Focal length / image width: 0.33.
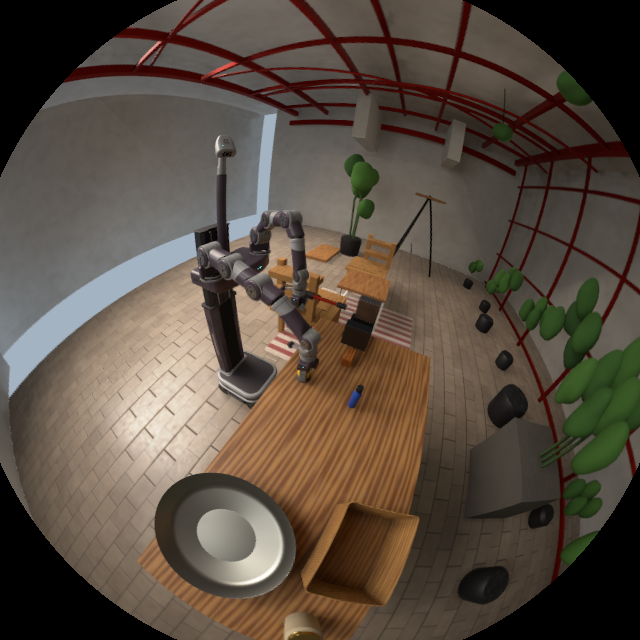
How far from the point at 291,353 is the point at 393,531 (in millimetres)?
1873

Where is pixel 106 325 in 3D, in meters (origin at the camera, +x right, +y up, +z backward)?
(-3.132, -0.081, -1.963)

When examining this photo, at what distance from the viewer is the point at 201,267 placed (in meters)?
0.815

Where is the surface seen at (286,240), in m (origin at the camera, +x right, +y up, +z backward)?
(-0.869, 2.063, -5.172)

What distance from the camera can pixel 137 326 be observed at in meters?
2.092

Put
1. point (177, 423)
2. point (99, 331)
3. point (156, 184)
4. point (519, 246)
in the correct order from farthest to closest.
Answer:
1. point (519, 246)
2. point (156, 184)
3. point (99, 331)
4. point (177, 423)

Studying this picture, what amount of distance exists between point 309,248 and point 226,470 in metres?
4.830

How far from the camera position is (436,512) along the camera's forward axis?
96.7 cm

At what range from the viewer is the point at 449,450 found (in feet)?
4.637

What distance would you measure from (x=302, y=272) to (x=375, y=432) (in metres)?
0.770

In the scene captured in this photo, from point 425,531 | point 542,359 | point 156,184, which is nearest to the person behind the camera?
point 425,531

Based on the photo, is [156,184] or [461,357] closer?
[461,357]

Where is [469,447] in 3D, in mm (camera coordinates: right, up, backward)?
(1443, -1231, -1414)

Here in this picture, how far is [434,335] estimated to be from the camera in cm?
274.9

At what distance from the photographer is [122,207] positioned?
9.531 ft

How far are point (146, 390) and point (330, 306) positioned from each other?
6.807ft

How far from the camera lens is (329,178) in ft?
18.524

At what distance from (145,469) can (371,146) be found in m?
6.740

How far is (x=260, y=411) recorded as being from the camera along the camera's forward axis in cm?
77.1

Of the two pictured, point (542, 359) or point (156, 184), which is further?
point (156, 184)

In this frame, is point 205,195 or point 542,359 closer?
point 542,359

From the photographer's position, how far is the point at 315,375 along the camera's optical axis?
0.957 metres

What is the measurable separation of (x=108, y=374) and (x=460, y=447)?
3727 mm
